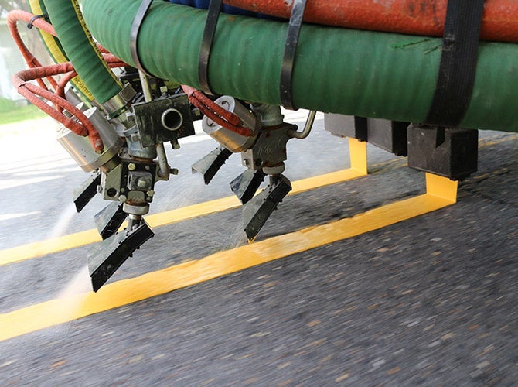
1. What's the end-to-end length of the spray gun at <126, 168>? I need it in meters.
0.46m
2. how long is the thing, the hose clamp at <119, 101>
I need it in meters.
0.07m
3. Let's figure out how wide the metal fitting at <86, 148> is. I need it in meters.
0.12m
